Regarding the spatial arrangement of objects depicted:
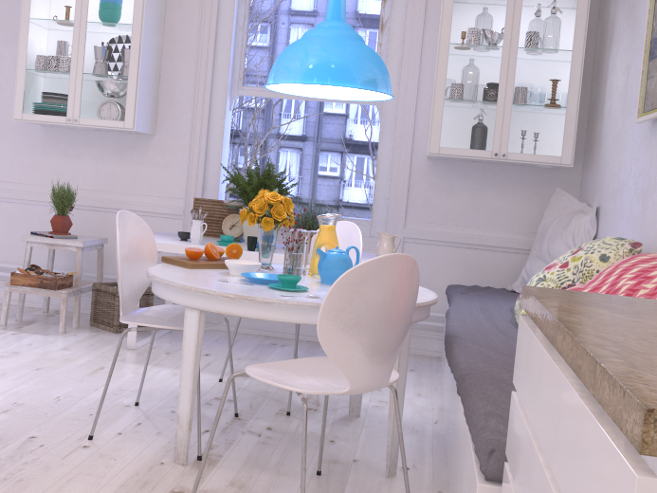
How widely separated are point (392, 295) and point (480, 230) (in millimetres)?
3021

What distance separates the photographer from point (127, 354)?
14.9 feet

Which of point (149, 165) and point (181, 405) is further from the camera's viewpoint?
point (149, 165)

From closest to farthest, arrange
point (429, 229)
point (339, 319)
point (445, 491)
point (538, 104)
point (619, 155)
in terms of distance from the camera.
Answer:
point (339, 319) → point (445, 491) → point (619, 155) → point (538, 104) → point (429, 229)

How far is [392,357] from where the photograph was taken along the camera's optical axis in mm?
2492

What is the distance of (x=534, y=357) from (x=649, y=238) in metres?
2.22

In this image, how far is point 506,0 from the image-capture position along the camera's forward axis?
4829mm

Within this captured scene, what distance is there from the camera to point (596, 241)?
11.2 feet

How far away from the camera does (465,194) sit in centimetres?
532

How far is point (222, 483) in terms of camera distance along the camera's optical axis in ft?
9.22

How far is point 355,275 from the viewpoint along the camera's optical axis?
232cm

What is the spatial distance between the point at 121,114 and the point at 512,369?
328cm

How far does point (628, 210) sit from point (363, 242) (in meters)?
1.85

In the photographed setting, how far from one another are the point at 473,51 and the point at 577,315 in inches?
145

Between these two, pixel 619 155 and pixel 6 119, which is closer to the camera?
pixel 619 155

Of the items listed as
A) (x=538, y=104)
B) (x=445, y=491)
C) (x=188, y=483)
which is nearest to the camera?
(x=188, y=483)

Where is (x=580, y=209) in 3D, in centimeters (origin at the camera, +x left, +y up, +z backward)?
(-145, 22, -494)

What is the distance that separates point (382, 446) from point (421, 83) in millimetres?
2663

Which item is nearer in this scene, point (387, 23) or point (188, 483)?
point (188, 483)

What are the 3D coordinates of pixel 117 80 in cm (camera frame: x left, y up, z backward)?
(131, 103, -513)

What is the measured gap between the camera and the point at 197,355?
9.50ft

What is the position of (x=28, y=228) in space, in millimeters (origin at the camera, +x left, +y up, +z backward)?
(2059, 126, -5676)

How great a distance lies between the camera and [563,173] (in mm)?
5240
